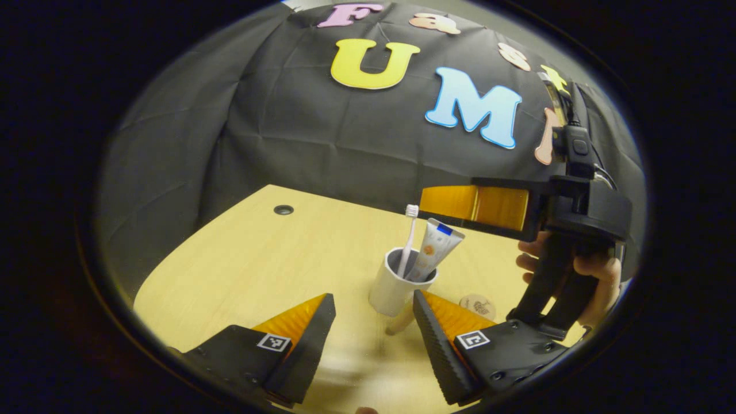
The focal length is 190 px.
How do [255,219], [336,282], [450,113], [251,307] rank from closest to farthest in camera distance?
[251,307], [336,282], [255,219], [450,113]

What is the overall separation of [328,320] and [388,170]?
59.7 centimetres

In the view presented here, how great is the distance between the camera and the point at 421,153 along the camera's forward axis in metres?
0.610

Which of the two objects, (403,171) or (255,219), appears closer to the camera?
(255,219)

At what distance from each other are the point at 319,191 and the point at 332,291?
0.504 m

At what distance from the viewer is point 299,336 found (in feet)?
0.243

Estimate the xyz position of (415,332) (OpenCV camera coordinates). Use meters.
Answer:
(0.071, 0.209, 0.214)

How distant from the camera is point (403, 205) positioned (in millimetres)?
699

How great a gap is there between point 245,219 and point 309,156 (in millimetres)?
364

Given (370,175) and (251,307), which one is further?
(370,175)

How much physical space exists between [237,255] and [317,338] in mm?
292

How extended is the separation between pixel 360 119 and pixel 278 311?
64.6 centimetres

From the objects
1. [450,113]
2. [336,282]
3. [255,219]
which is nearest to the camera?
[336,282]

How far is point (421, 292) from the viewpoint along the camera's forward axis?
0.133 metres

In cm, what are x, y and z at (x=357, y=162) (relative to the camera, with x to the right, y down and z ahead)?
(-4.0, -19.5, 63.5)

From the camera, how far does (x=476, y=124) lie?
54.7 centimetres

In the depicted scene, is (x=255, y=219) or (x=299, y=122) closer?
(x=255, y=219)

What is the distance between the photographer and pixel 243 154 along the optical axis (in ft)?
2.051

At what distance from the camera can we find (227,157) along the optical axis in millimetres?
628

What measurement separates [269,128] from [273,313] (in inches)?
27.74

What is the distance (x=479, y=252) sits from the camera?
441 millimetres

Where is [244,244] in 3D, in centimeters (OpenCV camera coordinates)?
(-25.1, 7.8, 30.7)

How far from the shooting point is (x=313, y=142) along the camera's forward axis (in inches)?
23.87
